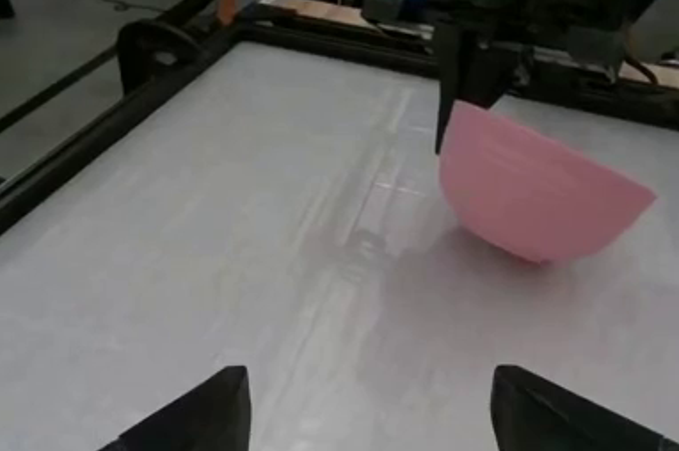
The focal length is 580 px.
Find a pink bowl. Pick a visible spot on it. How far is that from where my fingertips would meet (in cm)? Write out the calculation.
Where the fingertips would meet: at (371, 394), depth ~ 11.0 cm
Pink bowl: at (544, 201), depth ~ 35.0 cm
Ahead = object depth - fingertip depth = 35.0 - 11.0 = 24.0 cm
Right of the fingertips ~ 12.8 cm
Down from the fingertips ~ -7.6 cm
Total distance = sqrt(ahead**2 + right**2 + down**2) = sqrt(24.0**2 + 12.8**2 + (-7.6)**2) = 28.2 cm
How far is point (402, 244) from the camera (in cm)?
43.7
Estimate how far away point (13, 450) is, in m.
0.294
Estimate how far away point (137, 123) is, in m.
0.541
